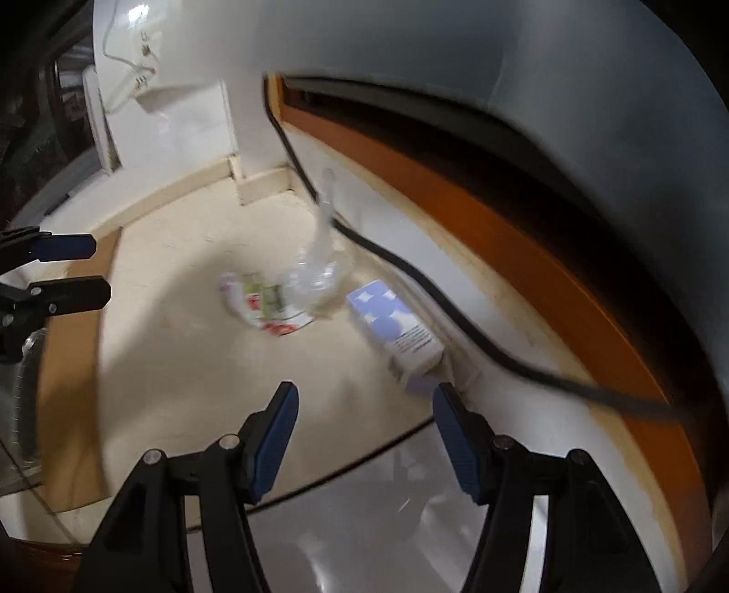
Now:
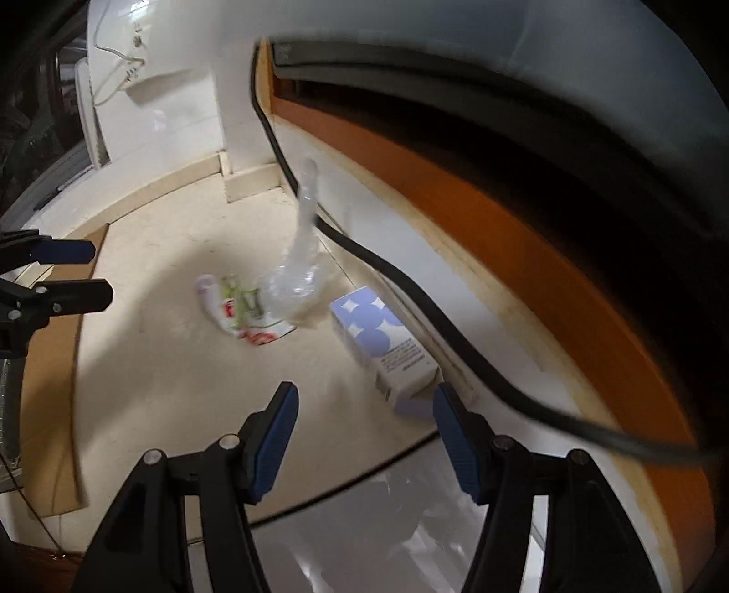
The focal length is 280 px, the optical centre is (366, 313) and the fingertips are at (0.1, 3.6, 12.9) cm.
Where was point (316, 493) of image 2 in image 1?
[331, 471]
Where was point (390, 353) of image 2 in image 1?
[401, 338]
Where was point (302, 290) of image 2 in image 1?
[322, 284]
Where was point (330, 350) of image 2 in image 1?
[346, 338]
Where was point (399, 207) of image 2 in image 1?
[406, 209]
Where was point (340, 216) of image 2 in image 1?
[352, 216]
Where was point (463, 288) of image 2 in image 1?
[464, 278]
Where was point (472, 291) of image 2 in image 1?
[471, 280]
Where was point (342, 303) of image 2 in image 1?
[357, 295]
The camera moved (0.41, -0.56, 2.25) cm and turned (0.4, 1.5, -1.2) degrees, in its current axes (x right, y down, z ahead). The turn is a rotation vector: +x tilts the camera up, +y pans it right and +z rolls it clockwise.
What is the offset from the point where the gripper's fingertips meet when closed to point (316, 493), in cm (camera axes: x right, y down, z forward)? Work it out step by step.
In image 1: (331, 471)
Lens distortion: too large to triangulate
Depth by eye ≈ 15.2 cm
Right of the camera ≈ -3.2 cm
Down from the camera ≈ 11.7 cm
From the fingertips = (right, down, depth) − fingertips = (-3.2, 11.7, 15.2) − (0.1, 3.6, 12.9) = (-3.3, 8.1, 2.3) cm
Between the fingers? no
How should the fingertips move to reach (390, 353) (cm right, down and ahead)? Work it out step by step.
In image 1: (401, 338)
Lens distortion: small
With the camera's turn undone = (401, 338) rotated by (-0.4, -1.5, 1.2) degrees = (393, 341)
Shift in y = 341 − 353 = -12 px
Pixels from centre = 341 − 313 = 28 px
Depth = (focal length × move down − pixels from centre × move ahead) ÷ shift = (280 × (-0.56) − 28 × 2.25) ÷ (-12) = (-156.8 − 63) ÷ (-12) = -219.8 ÷ (-12) = 18.3 cm
Right of the camera = (x − centre x) × depth ÷ focal length = (390 − 366) × 18.3 ÷ 280 = 1.6 cm
Down from the camera = (y − centre y) × depth ÷ focal length = (353 − 313) × 18.3 ÷ 280 = 2.6 cm
From the fingertips = (right, down, depth) − fingertips = (1.6, 2.6, 18.3) − (0.1, 3.6, 12.9) = (1.5, -1.0, 5.4) cm
Between the fingers? no
